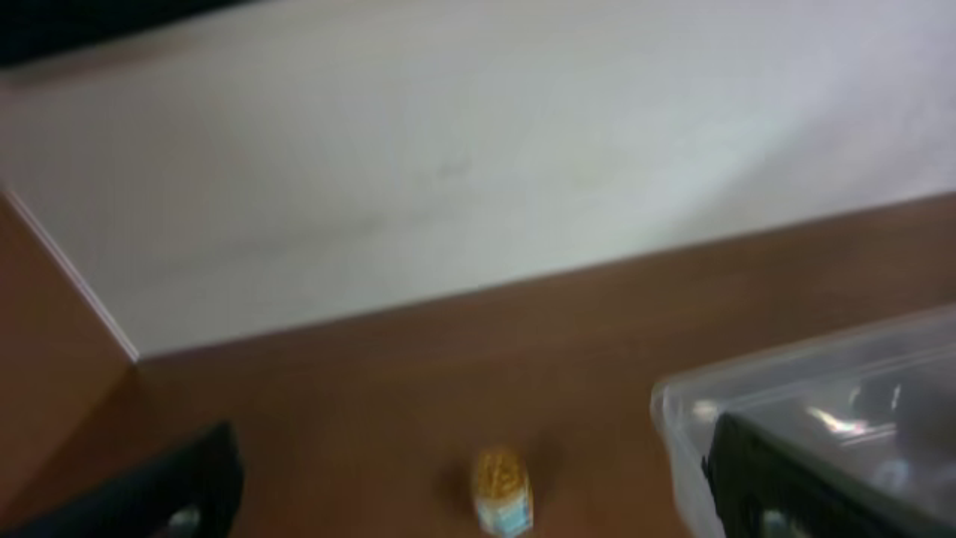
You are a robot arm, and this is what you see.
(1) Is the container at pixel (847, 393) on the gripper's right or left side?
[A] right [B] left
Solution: [A] right
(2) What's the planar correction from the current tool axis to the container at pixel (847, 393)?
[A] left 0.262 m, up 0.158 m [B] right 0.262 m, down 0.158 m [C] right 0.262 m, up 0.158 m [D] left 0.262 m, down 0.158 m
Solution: [B] right 0.262 m, down 0.158 m
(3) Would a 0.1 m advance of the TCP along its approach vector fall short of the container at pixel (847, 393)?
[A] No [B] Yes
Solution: [B] Yes
